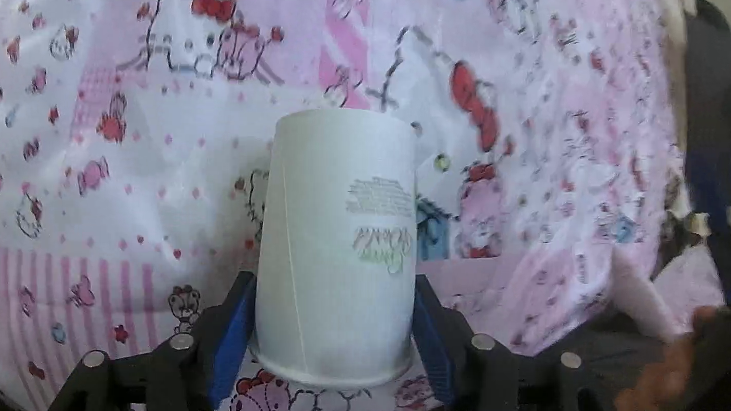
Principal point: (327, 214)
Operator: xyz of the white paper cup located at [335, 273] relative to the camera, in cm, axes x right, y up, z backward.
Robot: (0.1, -2.1, -8.8)
